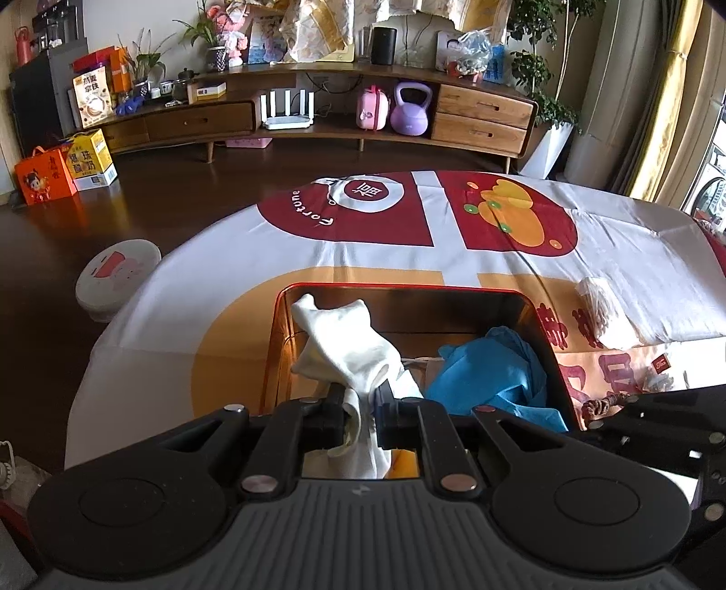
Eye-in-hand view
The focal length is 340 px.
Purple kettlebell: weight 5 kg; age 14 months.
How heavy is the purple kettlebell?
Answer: 5 kg
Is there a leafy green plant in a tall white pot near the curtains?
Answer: Yes, there is.
The printed tablecloth at column 227, row 291 is less than 1.6 feet from camera, true? (Y/N)
Answer: Y
What depth does the camera see the spot at column 345, row 345 at, in feet? Leave out the unit.
Answer: 0.5
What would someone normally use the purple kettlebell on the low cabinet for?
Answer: It is normally used for strength and fitness exercises.
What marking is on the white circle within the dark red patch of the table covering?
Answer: A dark red Chinese character
